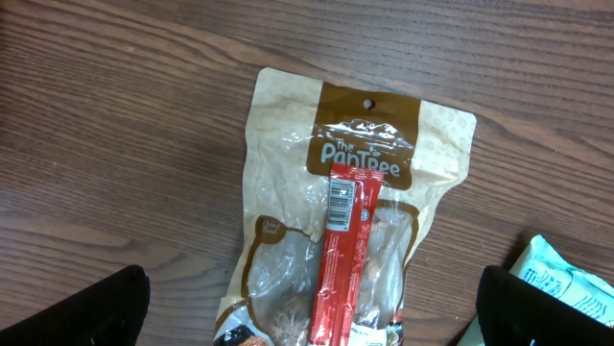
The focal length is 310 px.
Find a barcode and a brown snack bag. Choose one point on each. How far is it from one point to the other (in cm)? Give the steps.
Barcode: pixel (342, 186), depth ≈ 19.6 cm
Brown snack bag: pixel (320, 123), depth ≈ 20.2 cm
Offset across the image ≈ 4.3 cm
Depth offset = 20.2 - 19.6 = 0.6 cm
Distance = sqrt(offset across the image^2 + depth offset^2) = sqrt(4.3^2 + 0.6^2) = 4.3 cm
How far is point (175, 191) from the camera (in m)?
0.23
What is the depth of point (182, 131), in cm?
22.2
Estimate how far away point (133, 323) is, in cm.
8.8
